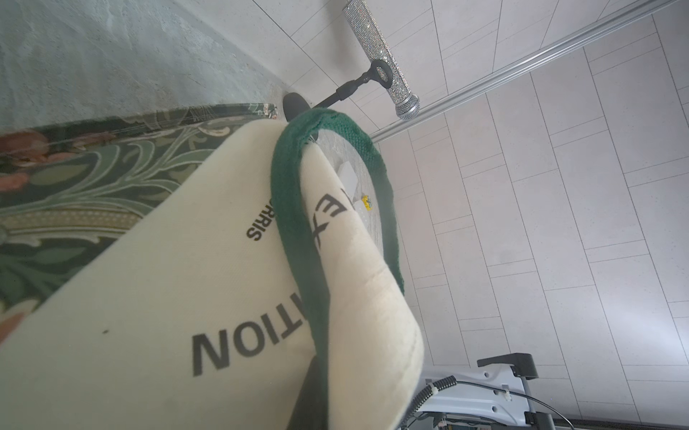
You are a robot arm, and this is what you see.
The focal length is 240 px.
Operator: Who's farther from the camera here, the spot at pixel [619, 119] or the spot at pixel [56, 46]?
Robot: the spot at pixel [619, 119]
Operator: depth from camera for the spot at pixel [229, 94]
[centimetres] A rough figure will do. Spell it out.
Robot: thirty-nine centimetres
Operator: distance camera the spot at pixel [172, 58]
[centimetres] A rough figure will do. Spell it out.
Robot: thirty-two centimetres
